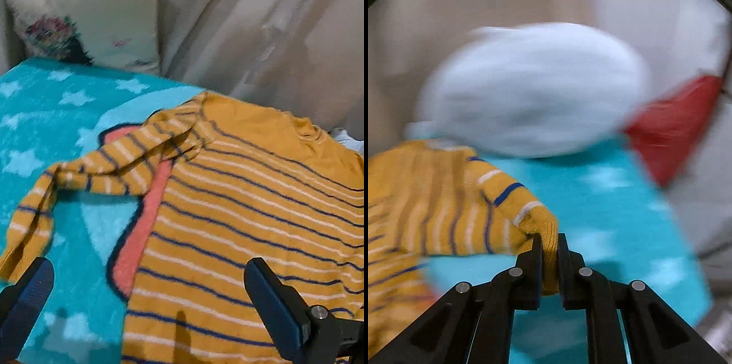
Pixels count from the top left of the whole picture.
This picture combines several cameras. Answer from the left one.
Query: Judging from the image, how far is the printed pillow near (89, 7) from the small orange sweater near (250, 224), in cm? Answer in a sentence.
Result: The direct distance between the printed pillow near (89, 7) and the small orange sweater near (250, 224) works out to 42.2 centimeters.
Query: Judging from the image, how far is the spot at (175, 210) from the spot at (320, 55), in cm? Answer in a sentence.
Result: The direct distance between the spot at (175, 210) and the spot at (320, 55) works out to 41.9 centimeters.
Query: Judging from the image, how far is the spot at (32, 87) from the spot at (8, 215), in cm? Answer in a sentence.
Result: The direct distance between the spot at (32, 87) and the spot at (8, 215) works out to 28.9 centimeters.
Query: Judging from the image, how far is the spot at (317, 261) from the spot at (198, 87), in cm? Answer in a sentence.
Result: The direct distance between the spot at (317, 261) and the spot at (198, 87) works out to 38.6 centimeters.
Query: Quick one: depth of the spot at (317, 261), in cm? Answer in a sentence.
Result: Relative to the camera, the spot at (317, 261) sits at a depth of 27.4 centimeters.
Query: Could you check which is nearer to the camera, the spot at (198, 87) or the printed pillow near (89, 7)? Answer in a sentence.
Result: When the spot at (198, 87) and the printed pillow near (89, 7) are compared by distance to the camera, the closer is the printed pillow near (89, 7).
